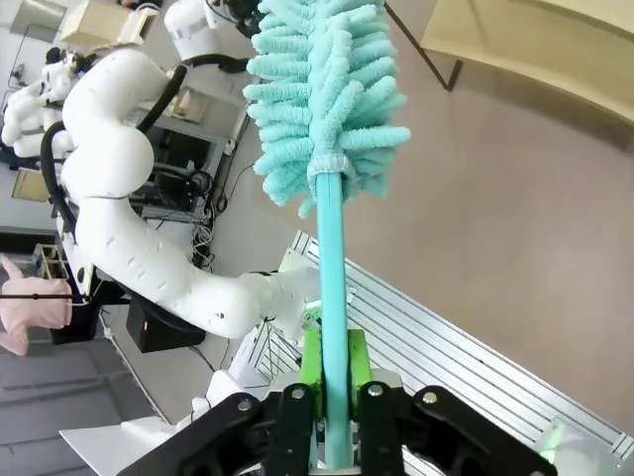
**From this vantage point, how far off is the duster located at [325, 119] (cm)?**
12.6

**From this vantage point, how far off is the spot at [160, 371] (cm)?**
286.7

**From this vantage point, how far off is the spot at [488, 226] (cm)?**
57.2

